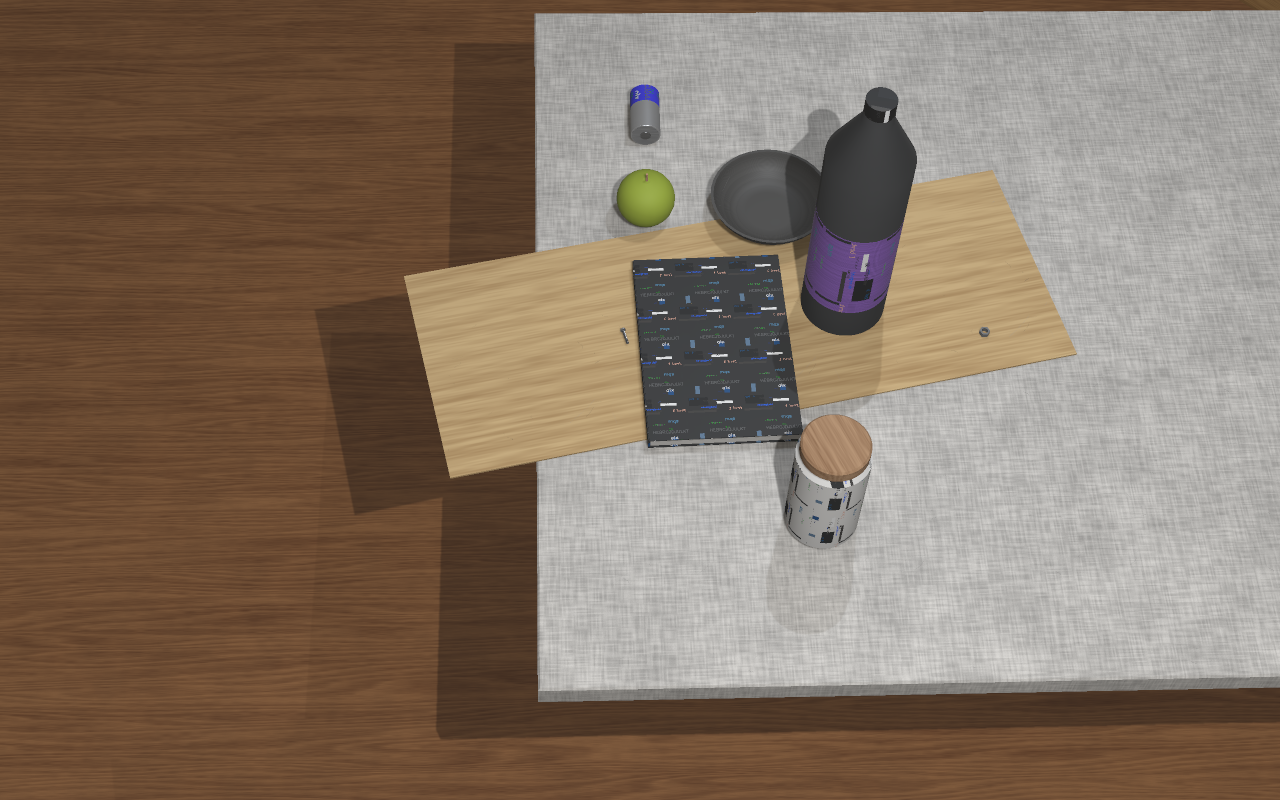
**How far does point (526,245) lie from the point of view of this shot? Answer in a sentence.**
Point (526,245) has a depth from the camera of 10.0 ft.

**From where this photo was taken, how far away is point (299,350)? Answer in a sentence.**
The camera is separated from point (299,350) by 9.6 ft.

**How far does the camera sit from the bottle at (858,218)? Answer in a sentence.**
From where the picture was taken, the bottle at (858,218) is about 5.9 ft away.

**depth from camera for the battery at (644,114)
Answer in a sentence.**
From where the picture was taken, the battery at (644,114) is about 6.8 ft away.

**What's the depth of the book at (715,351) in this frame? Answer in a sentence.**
Measured from the camera, the book at (715,351) is 6.3 ft away.

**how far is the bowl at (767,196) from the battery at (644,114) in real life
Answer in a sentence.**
Taking depth into account, the battery at (644,114) and the bowl at (767,196) are 0.5 ft apart.

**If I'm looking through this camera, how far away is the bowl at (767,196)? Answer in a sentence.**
The range from the camera to the bowl at (767,196) is 6.8 ft.

